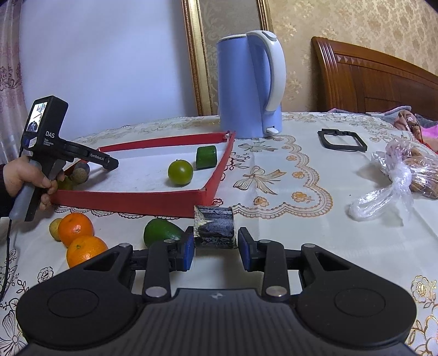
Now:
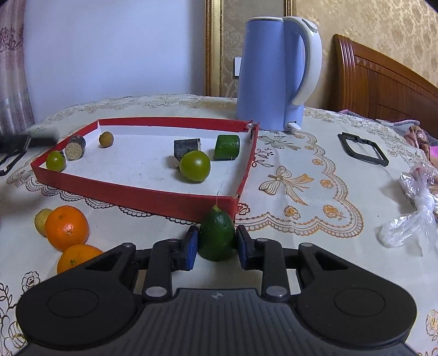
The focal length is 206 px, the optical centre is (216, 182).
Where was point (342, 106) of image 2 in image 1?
[329, 105]
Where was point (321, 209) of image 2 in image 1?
[290, 195]
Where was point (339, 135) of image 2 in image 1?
[318, 132]
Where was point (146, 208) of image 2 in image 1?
[138, 211]
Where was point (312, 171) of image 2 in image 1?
[285, 166]
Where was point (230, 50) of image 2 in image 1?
[215, 70]
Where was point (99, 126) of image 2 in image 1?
hidden
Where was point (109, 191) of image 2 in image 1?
[109, 200]
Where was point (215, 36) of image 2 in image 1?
[199, 58]
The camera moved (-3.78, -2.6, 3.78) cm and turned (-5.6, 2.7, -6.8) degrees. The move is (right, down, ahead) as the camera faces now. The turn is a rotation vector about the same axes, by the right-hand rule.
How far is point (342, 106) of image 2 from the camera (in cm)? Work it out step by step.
In image 1: (329, 105)
Lens distortion: too large to triangulate
Depth by eye: about 80.3 cm
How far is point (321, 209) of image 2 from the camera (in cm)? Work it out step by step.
In image 1: (290, 195)
Lens distortion: too large to triangulate
Depth by eye: about 19.8 cm
